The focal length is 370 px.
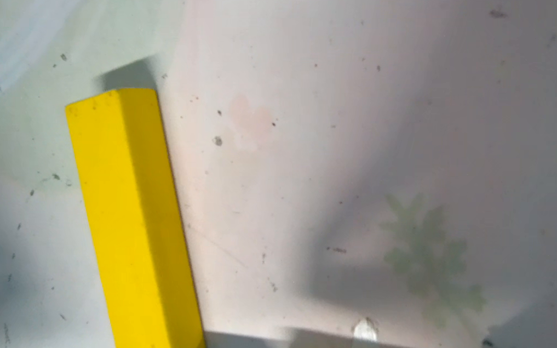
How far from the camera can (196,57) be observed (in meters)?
0.127

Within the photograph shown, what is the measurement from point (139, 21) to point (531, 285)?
0.145 metres

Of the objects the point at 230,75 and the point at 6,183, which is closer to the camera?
the point at 230,75

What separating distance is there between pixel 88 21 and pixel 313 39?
0.099 metres

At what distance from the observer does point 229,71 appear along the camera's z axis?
12.0 centimetres

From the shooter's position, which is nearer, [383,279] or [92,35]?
[383,279]

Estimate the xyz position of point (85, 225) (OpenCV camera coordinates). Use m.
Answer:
(-0.082, 0.021, 0.182)

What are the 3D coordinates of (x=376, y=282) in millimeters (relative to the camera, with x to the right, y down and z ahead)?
(29, 29, 104)

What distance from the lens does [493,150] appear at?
8.1 centimetres

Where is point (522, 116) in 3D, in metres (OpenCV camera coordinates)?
(0.057, -0.012, 0.076)

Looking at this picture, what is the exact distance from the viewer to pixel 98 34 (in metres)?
0.155

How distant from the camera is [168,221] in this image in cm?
13.5

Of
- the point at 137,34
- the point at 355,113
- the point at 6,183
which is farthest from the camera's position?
the point at 6,183

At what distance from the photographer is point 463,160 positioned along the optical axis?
0.281 ft

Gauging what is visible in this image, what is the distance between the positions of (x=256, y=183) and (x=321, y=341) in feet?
0.167

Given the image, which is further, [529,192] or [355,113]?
[355,113]

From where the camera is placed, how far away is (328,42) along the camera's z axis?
10.1 cm

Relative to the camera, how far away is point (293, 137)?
0.365 ft

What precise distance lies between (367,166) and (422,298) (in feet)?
0.121

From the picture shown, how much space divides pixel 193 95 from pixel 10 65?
11.6cm

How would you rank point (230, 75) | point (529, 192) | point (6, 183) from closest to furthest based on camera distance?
point (529, 192) < point (230, 75) < point (6, 183)

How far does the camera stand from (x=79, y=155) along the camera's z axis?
0.473ft
